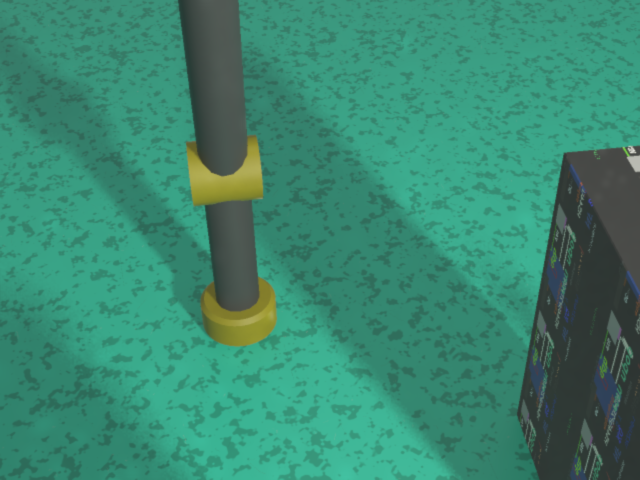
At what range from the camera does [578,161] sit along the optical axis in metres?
0.661

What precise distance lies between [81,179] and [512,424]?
1.850 ft

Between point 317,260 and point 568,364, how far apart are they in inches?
14.28

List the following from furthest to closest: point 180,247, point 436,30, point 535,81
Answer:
point 436,30
point 535,81
point 180,247

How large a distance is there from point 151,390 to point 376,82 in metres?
0.555

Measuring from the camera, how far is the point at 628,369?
0.592 meters

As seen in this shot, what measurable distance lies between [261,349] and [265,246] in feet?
0.476

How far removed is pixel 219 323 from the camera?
90.2 cm

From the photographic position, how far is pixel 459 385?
882 mm

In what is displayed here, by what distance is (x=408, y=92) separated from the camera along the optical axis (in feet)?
4.083

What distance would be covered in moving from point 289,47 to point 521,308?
55.5 centimetres

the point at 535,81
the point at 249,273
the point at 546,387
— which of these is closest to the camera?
the point at 546,387

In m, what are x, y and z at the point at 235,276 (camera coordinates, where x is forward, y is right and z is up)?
(0.879, -0.075, -0.033)

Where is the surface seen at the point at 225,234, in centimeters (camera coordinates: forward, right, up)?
(84.6, -8.1, 0.5)

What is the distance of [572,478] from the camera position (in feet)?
2.359

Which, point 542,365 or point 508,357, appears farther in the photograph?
point 508,357

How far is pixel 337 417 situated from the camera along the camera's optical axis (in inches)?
33.76

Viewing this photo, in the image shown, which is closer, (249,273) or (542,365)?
(542,365)

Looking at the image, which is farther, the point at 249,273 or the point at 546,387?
the point at 249,273

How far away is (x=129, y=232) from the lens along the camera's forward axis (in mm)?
1049

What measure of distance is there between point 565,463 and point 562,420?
33mm

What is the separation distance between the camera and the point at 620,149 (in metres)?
0.670

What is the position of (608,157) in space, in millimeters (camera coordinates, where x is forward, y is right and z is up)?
(664, 195, 56)
